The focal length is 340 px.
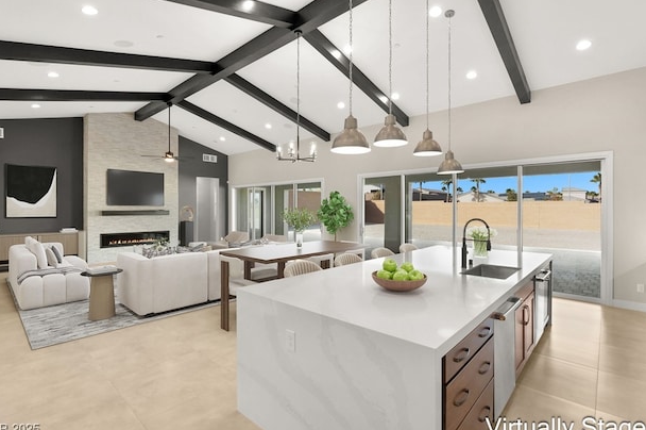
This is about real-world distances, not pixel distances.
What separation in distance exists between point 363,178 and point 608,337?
524cm

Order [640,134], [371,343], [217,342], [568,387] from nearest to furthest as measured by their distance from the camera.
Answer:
[371,343] → [568,387] → [217,342] → [640,134]

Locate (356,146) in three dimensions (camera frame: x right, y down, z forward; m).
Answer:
(0.25, -0.52, 2.55)

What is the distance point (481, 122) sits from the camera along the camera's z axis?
6036mm

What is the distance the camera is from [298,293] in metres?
2.10

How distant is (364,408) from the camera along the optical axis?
1.56 meters

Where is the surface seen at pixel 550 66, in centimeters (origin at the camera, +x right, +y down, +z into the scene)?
(328, -214, 490)

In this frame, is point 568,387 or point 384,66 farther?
point 384,66

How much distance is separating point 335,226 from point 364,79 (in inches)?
132

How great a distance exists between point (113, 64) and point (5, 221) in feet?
17.7

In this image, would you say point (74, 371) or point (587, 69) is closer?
point (74, 371)

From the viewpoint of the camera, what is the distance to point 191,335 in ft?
12.3

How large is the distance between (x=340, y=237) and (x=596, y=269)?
4.96 meters

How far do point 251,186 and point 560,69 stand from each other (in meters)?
8.35

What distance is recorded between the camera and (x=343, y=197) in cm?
822

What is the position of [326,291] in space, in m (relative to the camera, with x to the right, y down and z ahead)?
(0.02, 0.49, 2.16)

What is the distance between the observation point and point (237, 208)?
11.5 metres

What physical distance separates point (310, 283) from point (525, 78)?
4983 millimetres

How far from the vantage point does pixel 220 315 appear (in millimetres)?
4323

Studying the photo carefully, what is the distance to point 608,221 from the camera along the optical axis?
4940 mm

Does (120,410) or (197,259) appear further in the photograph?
(197,259)

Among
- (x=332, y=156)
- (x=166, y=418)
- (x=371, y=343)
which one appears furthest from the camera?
(x=332, y=156)

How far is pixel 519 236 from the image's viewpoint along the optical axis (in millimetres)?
5803
